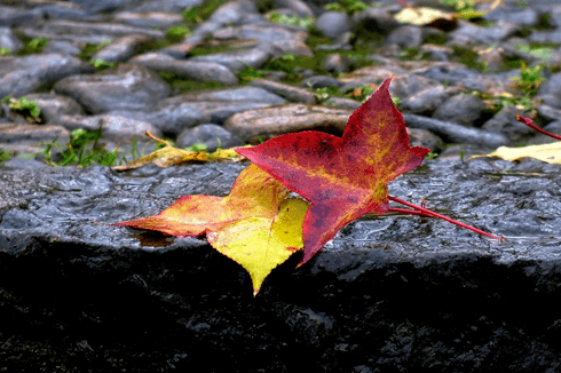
Q1. The red and yellow leaf at (342, 166) or the wet stone at (208, 108), farther from camera?
A1. wet stone

Q2. How long does the leaf stem at (436, 216) measure from end to end? Answer in cm. Just the number.
A2. 6.1

Q3. How far back from the lens is the leaf stem at (436, 216)? Answer in cm. Just the number.
A3. 48.2

